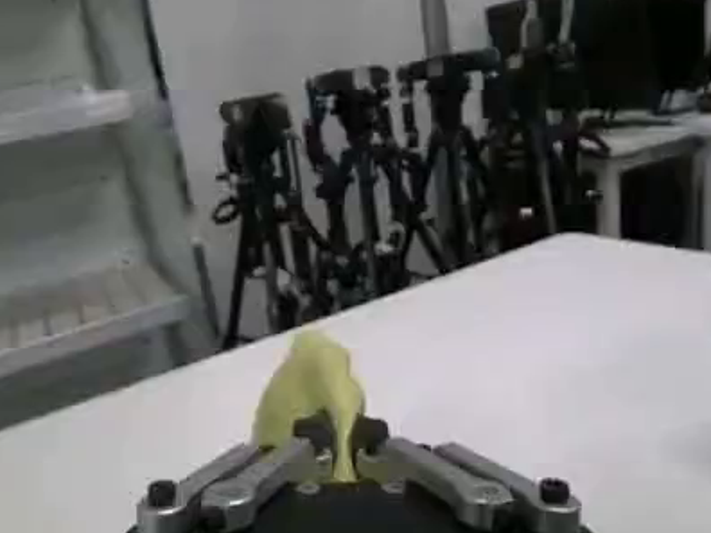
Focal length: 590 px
| greater camera distance (point [133, 45], point [498, 216]) | Point [498, 216] |
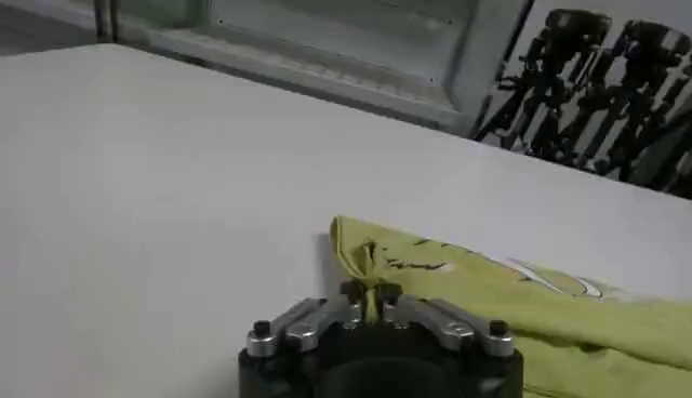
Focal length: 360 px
| greater camera distance (point [92, 234], point [175, 189]) | Point [175, 189] |
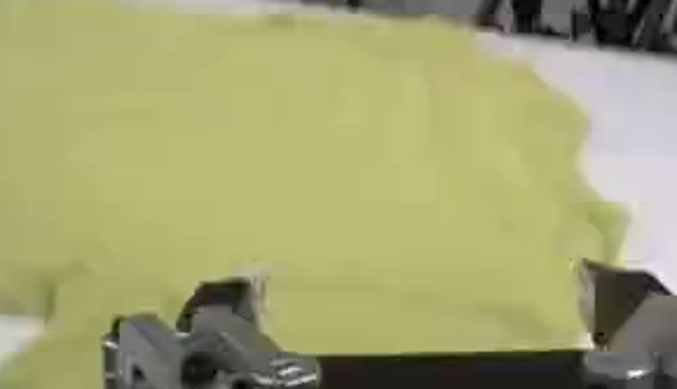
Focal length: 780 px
| greater camera distance (point [554, 97], the clothes at pixel [190, 148]) | Point [554, 97] |
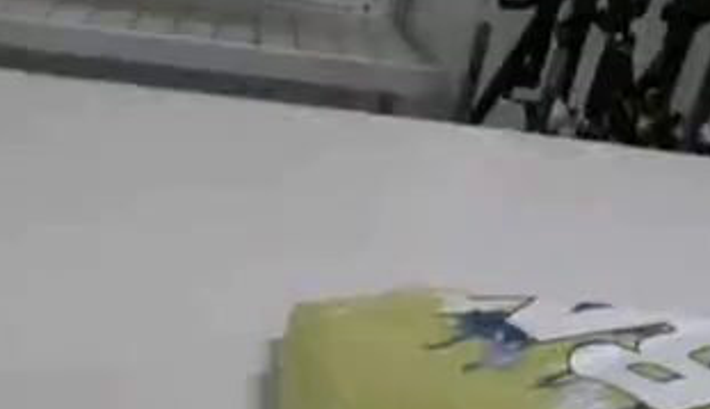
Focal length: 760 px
| greater camera distance (point [450, 28], point [62, 220]) | Point [450, 28] |
